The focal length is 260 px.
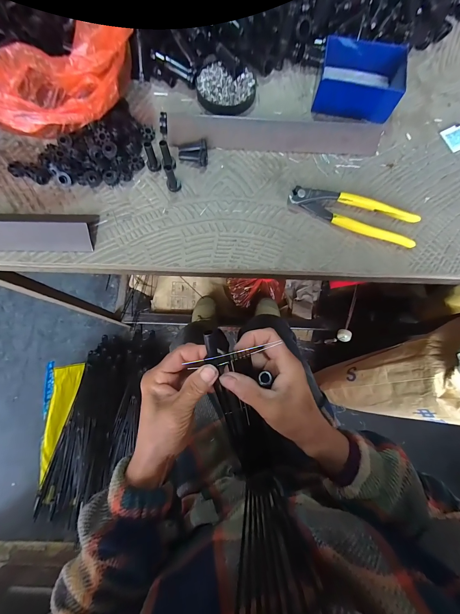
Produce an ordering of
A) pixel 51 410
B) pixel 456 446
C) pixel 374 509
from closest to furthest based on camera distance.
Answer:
pixel 374 509 < pixel 51 410 < pixel 456 446

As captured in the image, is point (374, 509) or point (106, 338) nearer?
point (374, 509)

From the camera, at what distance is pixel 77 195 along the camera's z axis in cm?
34.6

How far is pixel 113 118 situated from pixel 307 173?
26.9cm

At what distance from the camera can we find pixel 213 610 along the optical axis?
7.48 inches

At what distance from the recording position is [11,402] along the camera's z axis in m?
1.065

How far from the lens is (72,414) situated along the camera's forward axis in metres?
1.019

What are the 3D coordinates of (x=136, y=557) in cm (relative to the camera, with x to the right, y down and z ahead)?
(-8.5, 22.7, 23.8)

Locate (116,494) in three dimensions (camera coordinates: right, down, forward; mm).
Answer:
(-104, 171, 239)

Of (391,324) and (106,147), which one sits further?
(391,324)

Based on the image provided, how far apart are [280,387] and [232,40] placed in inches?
18.62

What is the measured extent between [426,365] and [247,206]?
0.500 metres

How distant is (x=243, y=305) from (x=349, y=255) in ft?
2.258

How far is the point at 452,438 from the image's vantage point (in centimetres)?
115.3

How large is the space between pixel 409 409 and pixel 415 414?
14mm

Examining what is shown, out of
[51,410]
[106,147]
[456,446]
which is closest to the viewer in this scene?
[106,147]

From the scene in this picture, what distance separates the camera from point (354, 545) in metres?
0.222

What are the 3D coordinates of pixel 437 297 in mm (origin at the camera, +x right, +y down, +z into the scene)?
(715, -31, 902)

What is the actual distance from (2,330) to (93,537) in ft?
4.158

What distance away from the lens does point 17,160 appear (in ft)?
1.147

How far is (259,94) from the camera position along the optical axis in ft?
1.280

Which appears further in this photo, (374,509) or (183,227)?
(183,227)

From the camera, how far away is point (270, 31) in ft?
1.251
